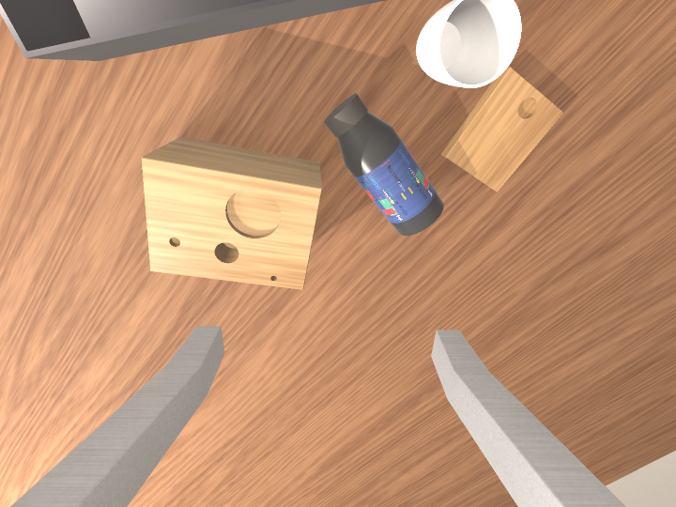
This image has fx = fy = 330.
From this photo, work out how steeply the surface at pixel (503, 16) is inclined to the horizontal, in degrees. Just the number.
89

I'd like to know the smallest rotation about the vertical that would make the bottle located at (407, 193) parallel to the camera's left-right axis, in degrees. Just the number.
51

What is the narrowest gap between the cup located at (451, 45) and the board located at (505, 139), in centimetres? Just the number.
3.1

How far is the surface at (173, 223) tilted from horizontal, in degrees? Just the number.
0

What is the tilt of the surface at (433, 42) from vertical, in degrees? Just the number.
1

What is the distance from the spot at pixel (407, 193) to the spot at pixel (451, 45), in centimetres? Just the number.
11.0

